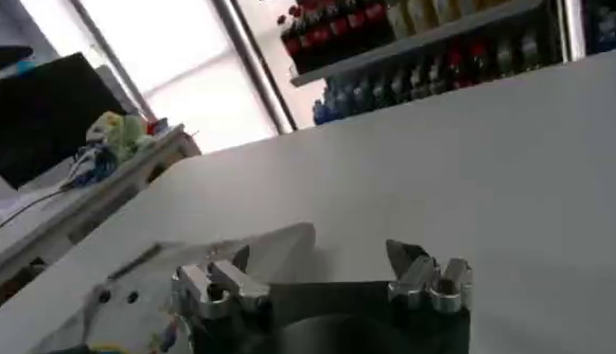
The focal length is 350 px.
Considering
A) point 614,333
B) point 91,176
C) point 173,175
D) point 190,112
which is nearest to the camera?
point 614,333

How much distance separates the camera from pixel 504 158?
0.326m

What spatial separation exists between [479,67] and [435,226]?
1.030 meters

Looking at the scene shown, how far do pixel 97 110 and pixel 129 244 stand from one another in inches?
43.24

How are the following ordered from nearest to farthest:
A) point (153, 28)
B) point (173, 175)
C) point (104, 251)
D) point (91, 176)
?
1. point (104, 251)
2. point (173, 175)
3. point (91, 176)
4. point (153, 28)

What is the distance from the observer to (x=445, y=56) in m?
1.262

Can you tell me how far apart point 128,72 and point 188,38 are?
30.39 inches

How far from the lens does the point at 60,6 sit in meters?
2.680

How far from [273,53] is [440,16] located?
1253 millimetres

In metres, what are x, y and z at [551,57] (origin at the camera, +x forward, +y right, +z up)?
(1.042, 0.734, 0.358)

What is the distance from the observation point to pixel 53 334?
40.2cm

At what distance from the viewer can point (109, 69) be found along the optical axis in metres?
2.847

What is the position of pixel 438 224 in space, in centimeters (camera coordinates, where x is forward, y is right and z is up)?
(29.3, 10.9, -4.0)

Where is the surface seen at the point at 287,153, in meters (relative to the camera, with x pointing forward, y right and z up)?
(0.587, -0.034, 0.039)

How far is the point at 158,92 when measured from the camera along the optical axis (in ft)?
9.300

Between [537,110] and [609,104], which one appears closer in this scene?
[609,104]

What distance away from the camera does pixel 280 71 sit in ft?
7.267

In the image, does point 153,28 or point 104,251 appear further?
point 153,28

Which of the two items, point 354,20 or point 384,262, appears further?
point 354,20

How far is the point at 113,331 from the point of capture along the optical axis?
351 mm

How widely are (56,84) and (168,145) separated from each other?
0.486 metres

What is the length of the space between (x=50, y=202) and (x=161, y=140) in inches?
16.48

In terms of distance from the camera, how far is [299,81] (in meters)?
1.460
